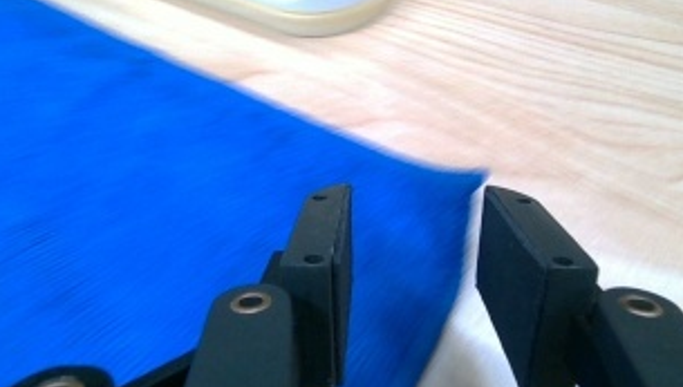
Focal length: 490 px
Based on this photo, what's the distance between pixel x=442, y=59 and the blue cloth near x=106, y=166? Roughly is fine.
~13 cm
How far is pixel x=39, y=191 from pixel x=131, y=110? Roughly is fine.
~4 cm
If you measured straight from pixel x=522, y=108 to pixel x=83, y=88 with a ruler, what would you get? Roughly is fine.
~16 cm
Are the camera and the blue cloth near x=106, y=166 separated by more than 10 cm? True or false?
True
